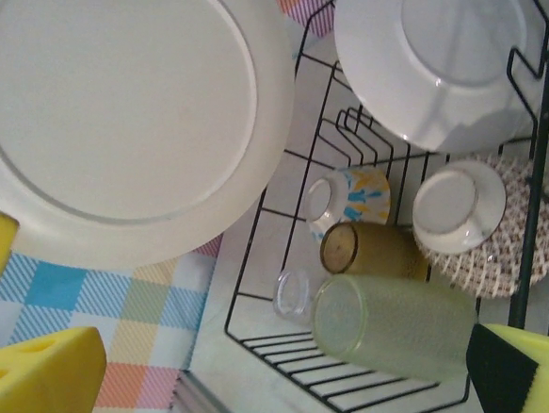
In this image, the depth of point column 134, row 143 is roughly 9.4 inches.
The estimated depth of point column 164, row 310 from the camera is 32.6 inches.
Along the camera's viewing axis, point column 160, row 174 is 10.0 inches out.
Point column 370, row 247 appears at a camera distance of 12.5 inches.
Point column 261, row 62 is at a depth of 9.9 inches.
